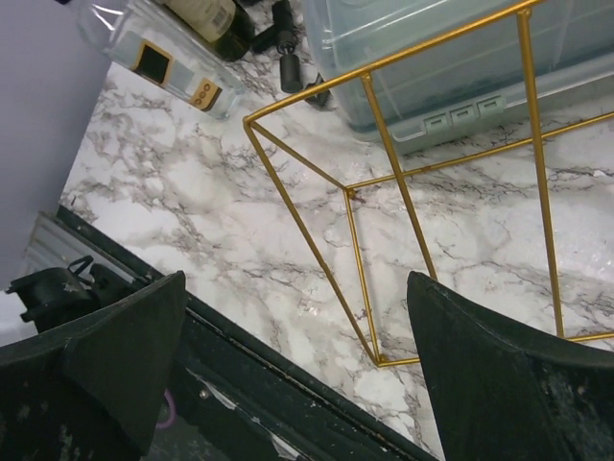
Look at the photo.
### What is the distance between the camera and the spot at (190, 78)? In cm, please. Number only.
43.9

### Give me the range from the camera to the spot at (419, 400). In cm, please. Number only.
38.0

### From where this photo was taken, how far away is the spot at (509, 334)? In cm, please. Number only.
8.3

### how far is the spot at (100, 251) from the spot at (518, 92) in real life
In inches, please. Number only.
24.3

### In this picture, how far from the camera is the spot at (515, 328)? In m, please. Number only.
0.087

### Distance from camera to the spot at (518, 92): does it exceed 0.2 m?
yes

